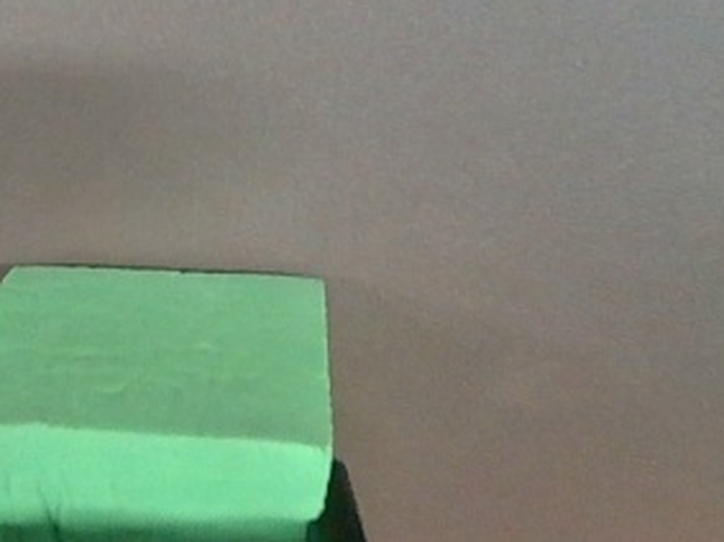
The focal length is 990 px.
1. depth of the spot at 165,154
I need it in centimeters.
I'd say 18.3 centimeters.
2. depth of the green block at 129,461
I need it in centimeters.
I'd say 12.9 centimeters.
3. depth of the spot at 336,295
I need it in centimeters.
I'd say 19.8 centimeters.
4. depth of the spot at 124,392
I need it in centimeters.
I'd say 13.7 centimeters.
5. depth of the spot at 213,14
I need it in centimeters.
I'd say 17.4 centimeters.
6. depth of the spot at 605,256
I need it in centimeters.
I'd say 20.1 centimeters.
